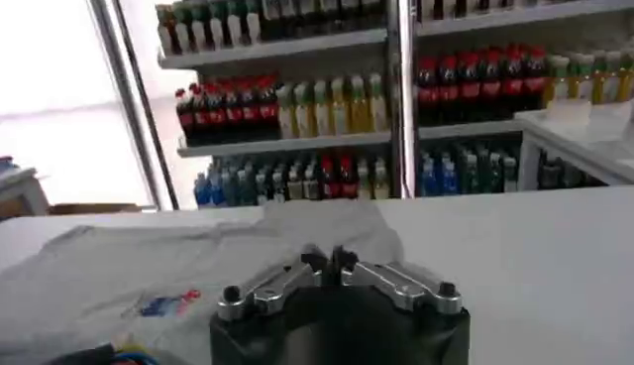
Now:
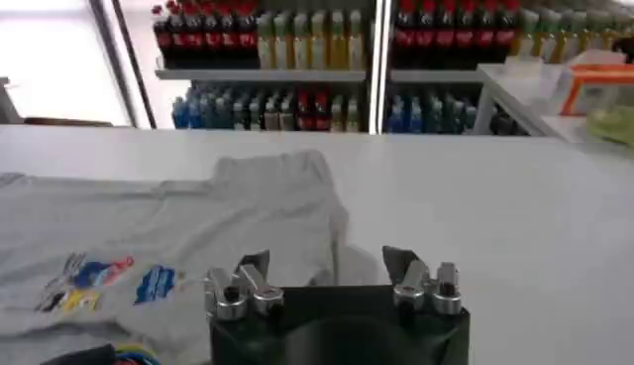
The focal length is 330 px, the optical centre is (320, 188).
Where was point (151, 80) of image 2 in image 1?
[173, 160]
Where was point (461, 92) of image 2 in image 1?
[493, 144]
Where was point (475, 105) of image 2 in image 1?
[514, 156]
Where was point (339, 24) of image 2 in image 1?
[359, 88]
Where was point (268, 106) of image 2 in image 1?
[291, 175]
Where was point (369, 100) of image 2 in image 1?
[398, 160]
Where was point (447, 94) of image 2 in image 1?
[479, 147]
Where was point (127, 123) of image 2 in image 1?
[150, 203]
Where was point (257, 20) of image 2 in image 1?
[276, 92]
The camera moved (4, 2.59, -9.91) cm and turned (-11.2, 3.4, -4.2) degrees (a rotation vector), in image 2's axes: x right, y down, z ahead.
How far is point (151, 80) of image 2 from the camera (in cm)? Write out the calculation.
In image 1: (173, 160)
Lens distortion: small
Without the rotation = (173, 160) rotated by (11.2, -3.4, 4.2) degrees = (147, 79)
Shift in x = 147 - 151 = -4 px, too small to triangulate
Depth: about 206.9 cm
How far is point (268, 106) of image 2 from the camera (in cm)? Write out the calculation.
In image 1: (291, 175)
Lens distortion: small
Without the rotation = (291, 175) rotated by (11.2, -3.4, 4.2) degrees = (273, 106)
Shift in x = 273 - 268 = 5 px, too small to triangulate
Depth: about 141.3 cm
